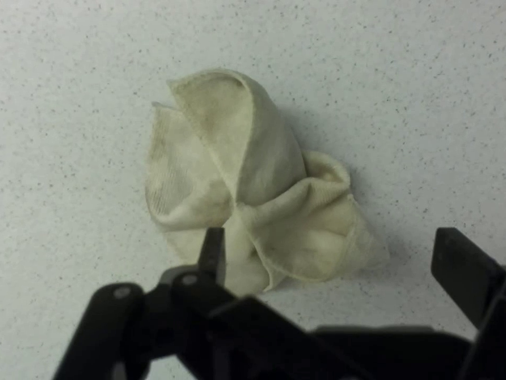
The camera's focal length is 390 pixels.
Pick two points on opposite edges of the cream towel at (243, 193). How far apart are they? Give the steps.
True size ≈ 17.4 cm
Edges: (154, 106), (329, 278)
Size in the image = √((329 − 154)² + (278 − 106)²) = 245 px
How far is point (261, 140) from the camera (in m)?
0.230
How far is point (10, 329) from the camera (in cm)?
34.8
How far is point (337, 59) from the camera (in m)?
0.280
